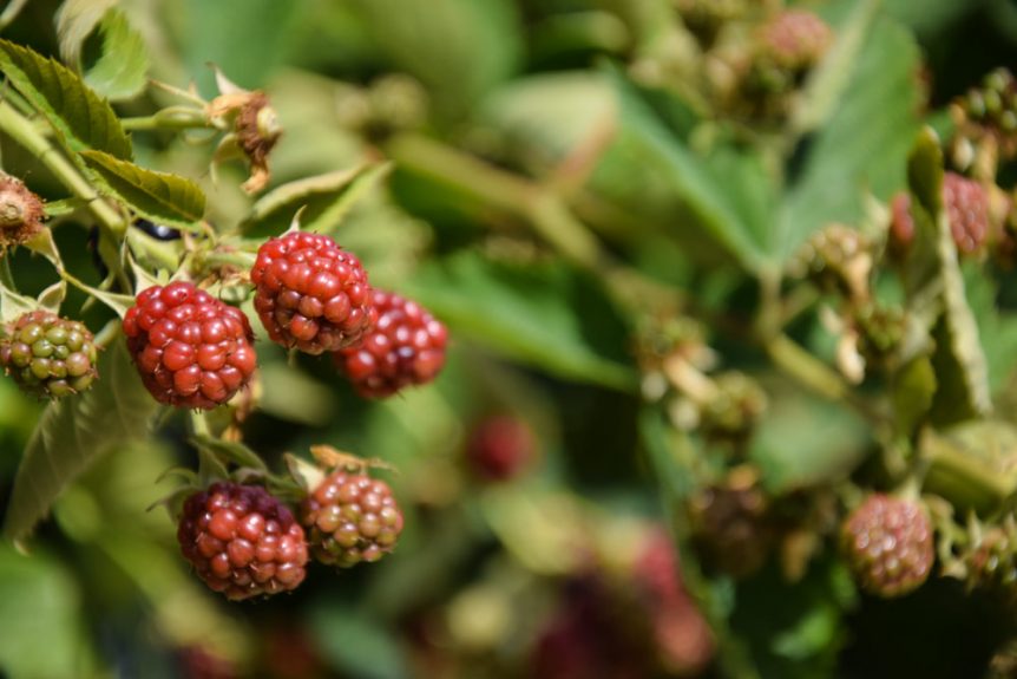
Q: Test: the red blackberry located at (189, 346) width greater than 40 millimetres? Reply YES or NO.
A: NO
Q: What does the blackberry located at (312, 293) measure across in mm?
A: 16
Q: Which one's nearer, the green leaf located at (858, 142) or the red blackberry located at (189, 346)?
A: red blackberry
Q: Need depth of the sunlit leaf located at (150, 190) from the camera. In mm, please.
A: 239
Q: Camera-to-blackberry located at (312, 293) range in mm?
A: 228
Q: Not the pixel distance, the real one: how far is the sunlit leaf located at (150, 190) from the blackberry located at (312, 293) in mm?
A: 30
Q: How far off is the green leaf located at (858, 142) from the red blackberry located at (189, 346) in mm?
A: 175
